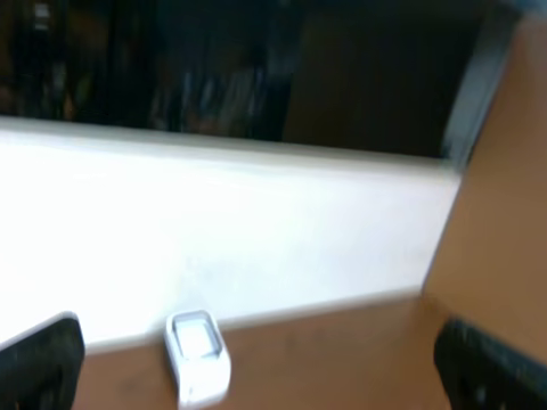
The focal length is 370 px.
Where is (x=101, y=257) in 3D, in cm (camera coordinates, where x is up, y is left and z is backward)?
(-8.4, 27.1, -57.0)

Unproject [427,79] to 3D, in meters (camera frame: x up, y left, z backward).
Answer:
(0.303, -0.370, -0.904)

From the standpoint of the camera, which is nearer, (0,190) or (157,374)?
(0,190)

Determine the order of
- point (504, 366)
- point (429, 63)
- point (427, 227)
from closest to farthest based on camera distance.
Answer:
point (504, 366) < point (429, 63) < point (427, 227)

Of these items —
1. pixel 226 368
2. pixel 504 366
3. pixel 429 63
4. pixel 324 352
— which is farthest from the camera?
pixel 429 63

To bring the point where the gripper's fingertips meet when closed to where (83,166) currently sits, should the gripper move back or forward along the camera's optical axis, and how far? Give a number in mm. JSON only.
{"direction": "forward", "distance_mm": 415}

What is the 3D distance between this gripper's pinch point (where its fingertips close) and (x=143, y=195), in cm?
51.6

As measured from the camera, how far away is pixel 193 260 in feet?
2.182

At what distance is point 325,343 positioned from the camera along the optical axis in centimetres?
82.6

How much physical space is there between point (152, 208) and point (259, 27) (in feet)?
1.191

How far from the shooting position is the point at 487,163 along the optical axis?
970 mm

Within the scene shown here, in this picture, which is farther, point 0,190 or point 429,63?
point 429,63

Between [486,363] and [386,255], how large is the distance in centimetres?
95.2

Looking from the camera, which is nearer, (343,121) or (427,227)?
(343,121)

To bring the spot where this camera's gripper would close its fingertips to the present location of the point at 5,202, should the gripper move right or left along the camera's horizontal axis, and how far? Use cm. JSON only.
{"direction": "left", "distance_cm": 35.0}

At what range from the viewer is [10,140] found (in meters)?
0.458

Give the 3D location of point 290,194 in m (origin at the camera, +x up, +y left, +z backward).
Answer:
(0.021, -0.031, -0.730)

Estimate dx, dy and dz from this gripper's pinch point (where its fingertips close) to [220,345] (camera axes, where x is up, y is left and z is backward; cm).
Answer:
(-20.7, 8.6, -53.4)

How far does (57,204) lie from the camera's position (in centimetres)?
50.6

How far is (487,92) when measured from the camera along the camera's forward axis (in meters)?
0.952

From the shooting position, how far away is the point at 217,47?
2.026 ft

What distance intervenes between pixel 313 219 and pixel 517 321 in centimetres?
59.3

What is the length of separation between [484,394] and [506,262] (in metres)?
1.023

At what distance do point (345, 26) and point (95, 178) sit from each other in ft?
1.805

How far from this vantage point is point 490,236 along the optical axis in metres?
0.970

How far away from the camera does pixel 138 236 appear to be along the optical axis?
59.0cm

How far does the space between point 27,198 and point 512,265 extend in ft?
3.397
